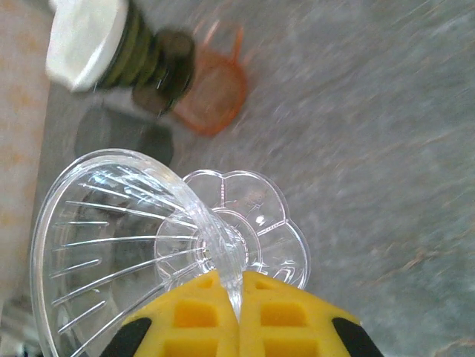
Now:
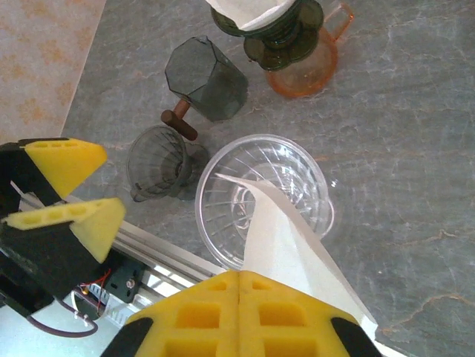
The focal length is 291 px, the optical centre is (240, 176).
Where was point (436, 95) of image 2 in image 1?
[359, 83]
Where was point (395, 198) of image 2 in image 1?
[349, 220]
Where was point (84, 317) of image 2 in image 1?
out of view
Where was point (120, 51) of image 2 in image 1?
[64, 136]
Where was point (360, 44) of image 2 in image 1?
[266, 55]
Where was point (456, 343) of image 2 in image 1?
out of view
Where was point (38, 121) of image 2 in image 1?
[9, 226]
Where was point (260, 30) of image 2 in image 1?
[102, 82]
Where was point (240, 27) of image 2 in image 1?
[75, 87]
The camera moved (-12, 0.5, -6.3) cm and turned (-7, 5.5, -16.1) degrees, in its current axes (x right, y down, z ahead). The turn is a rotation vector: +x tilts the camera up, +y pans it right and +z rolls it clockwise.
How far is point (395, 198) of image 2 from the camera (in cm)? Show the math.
In image 1: (349, 220)
Lens distortion: small
Corrected for the turn = (349, 220) rotated by (7, -5.5, 16.1) degrees = (306, 207)
Parallax in x = 306 - 395 = -89 px
Pixels from centre = 306 - 240 = 66 px
Depth = (focal length · move right - pixels from centre · move ahead) / parallax = (291 · (-12) - 66 · (-6.3)) / (-89) = (-3492 - (-415.8)) / (-89) = -3076.2 / (-89) = 34.6 cm
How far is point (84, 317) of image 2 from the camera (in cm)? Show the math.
In image 1: out of view, so can't triangulate
Depth ≈ 51.5 cm
